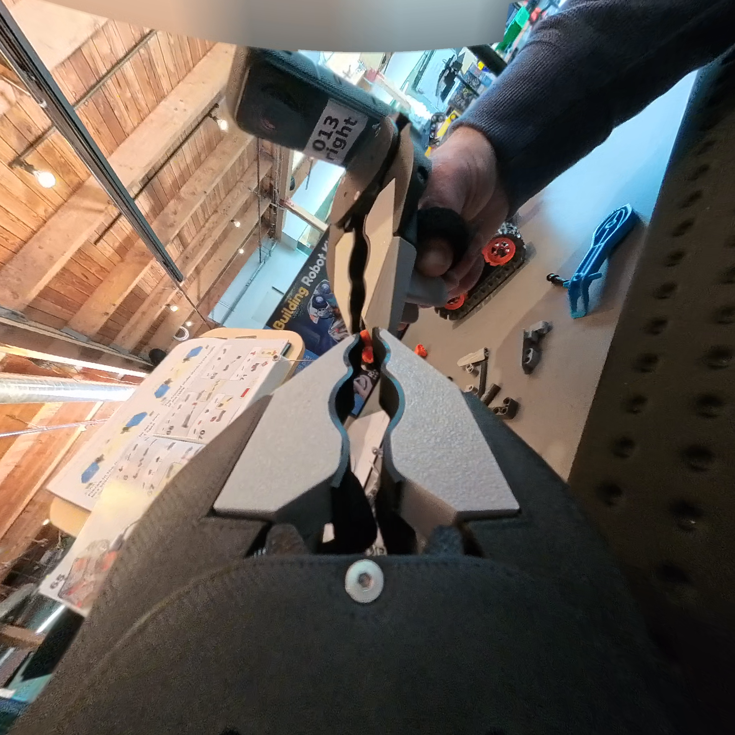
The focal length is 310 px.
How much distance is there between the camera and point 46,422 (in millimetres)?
4149

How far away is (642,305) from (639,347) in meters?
0.03

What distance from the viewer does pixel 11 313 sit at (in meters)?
2.76

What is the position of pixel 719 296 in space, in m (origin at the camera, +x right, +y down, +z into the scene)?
(0.154, -0.031, 0.135)

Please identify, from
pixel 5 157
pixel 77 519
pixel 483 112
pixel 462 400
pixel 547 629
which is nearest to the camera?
pixel 547 629

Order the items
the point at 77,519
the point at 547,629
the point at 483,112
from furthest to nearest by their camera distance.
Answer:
the point at 77,519
the point at 483,112
the point at 547,629

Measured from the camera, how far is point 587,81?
190 mm

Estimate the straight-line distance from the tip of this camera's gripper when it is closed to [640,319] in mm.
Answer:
143

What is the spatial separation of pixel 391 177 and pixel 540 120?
115 millimetres

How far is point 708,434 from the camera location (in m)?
0.11

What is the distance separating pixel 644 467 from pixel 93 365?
14.459ft

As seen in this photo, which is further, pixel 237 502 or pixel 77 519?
pixel 77 519

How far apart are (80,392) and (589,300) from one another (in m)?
4.63

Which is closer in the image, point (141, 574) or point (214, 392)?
point (141, 574)

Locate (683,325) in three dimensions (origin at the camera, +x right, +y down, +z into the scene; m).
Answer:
(0.144, -0.019, 0.141)

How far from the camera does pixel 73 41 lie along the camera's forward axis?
2076 millimetres

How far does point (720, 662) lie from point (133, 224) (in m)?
4.38

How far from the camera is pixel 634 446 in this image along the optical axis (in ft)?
0.43

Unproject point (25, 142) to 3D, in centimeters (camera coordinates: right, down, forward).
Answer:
(-262.4, -172.3, 236.3)

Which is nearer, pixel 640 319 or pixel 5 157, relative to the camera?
pixel 640 319

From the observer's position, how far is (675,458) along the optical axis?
118 mm

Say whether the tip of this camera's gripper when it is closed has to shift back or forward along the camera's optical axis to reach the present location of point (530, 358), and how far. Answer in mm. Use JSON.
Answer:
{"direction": "forward", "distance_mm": 89}

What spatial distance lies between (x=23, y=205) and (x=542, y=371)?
4085mm

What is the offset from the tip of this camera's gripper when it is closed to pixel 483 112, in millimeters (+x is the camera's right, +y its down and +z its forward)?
(78, -156, 56)

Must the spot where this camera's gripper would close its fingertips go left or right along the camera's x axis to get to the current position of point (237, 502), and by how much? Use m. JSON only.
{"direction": "left", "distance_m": 0.028}

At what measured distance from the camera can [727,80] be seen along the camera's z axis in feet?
0.64

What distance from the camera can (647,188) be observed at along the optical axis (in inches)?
9.41
